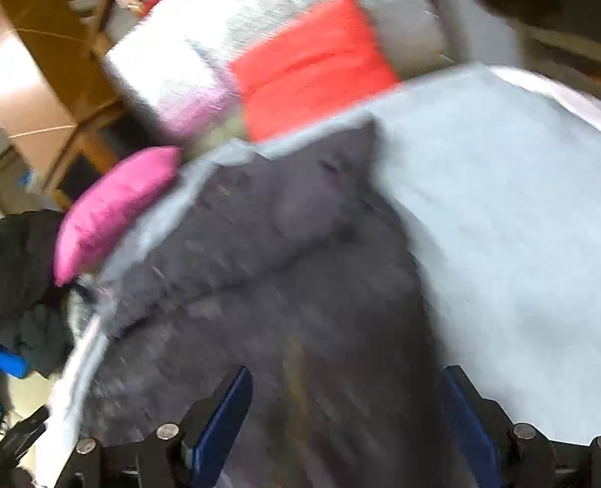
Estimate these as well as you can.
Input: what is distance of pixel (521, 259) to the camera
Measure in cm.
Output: 17.9 centimeters.
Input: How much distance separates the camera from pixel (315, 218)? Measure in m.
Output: 0.291 meters.
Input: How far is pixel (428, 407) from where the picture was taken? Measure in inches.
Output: 5.6 inches.
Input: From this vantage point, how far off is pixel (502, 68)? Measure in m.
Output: 0.431 meters.
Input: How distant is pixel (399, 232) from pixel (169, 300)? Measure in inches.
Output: 11.6 inches.
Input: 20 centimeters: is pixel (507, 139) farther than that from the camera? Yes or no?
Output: Yes.
